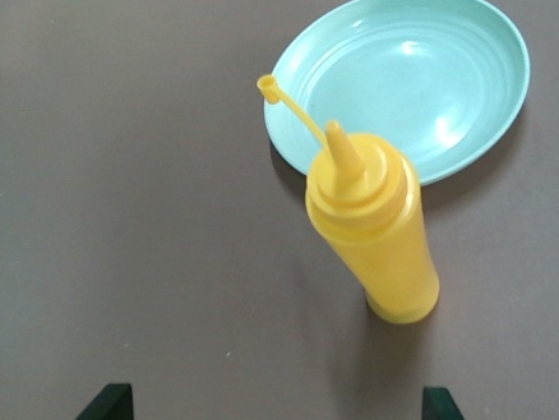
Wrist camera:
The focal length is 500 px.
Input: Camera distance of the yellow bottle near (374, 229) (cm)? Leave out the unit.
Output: 18.4
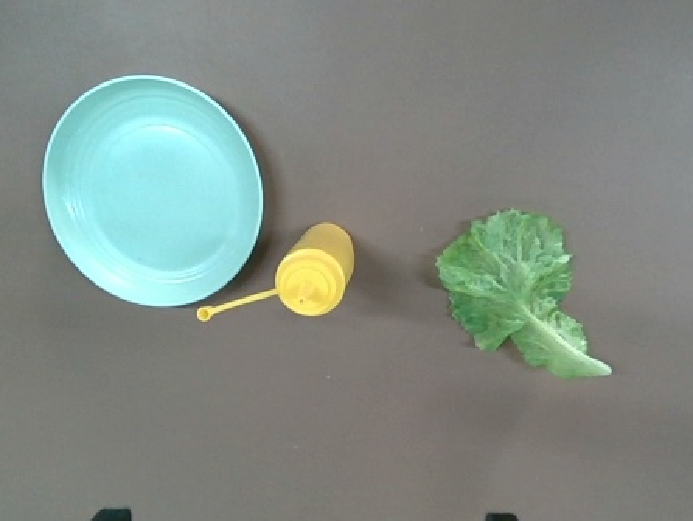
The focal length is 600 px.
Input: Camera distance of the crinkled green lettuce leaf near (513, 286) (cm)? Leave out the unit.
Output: 51.7
